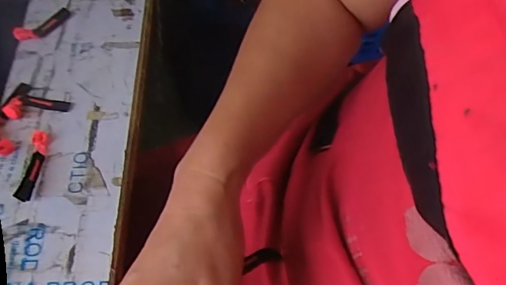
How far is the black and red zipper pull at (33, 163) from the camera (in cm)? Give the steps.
Edge pixels: (44, 131), (21, 202)
Actual size ≈ 6.5 cm
Apparent size = √((44 - 21)² + (202 - 131)²) = 75 px
Focal length ≈ 430 px
Depth = focal length · actual size / apparent size = 430 · 6.5 / 75 = 37.3 cm
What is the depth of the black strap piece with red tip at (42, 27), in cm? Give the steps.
Edge pixels: (14, 38), (71, 13)
Actual size ≈ 6.7 cm
Apparent size = √((71 - 14)² + (38 - 13)²) = 62 px
Depth = focal length · actual size / apparent size = 430 · 6.7 / 62 = 46.5 cm
